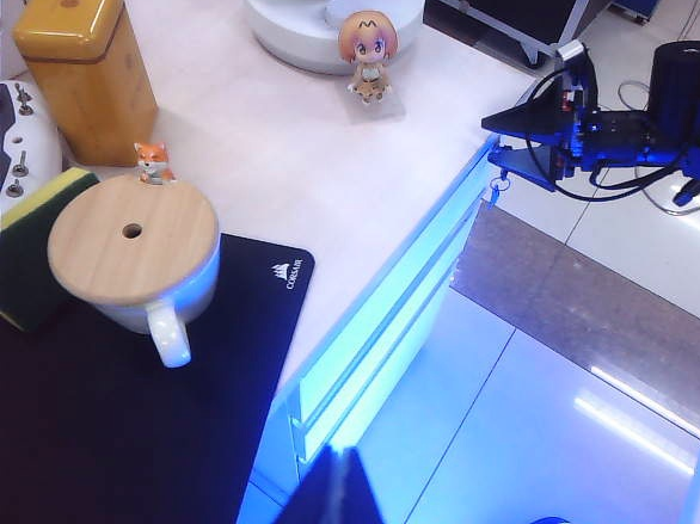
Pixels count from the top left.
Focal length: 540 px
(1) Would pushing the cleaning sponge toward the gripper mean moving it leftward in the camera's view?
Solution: no
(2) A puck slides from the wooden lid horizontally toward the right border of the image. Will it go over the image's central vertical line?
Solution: yes
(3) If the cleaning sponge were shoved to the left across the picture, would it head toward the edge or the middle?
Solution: the edge
